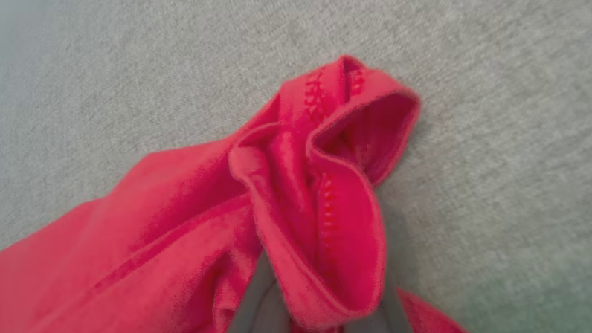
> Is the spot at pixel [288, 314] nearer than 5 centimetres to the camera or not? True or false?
false
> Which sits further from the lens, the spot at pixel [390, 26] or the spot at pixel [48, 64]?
spot at pixel [48, 64]
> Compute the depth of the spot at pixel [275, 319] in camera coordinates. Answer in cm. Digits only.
6.5
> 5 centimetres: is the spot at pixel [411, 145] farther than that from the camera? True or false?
true
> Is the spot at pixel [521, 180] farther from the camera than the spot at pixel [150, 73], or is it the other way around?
spot at pixel [150, 73]
